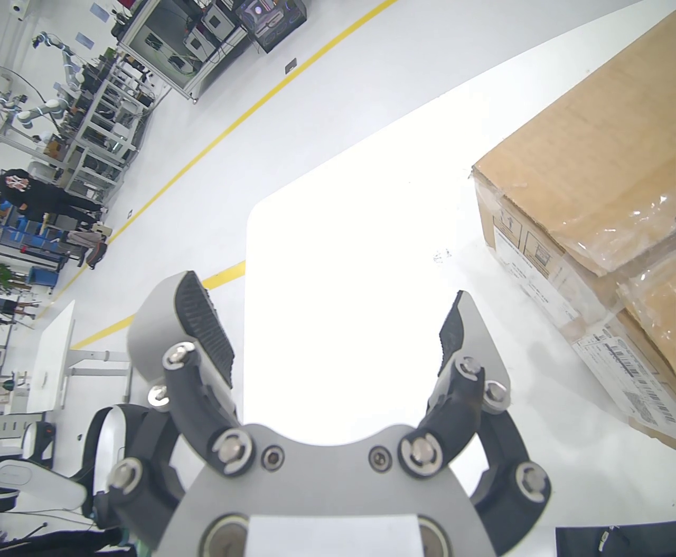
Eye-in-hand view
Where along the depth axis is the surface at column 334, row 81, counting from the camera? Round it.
approx. 5 feet
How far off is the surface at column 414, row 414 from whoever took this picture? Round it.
approx. 1 foot
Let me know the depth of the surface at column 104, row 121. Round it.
approx. 11 feet
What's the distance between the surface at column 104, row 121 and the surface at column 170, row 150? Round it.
approx. 5 feet
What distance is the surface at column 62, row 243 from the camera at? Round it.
approx. 11 feet
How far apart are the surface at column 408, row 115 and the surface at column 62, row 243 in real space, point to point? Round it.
approx. 16 feet
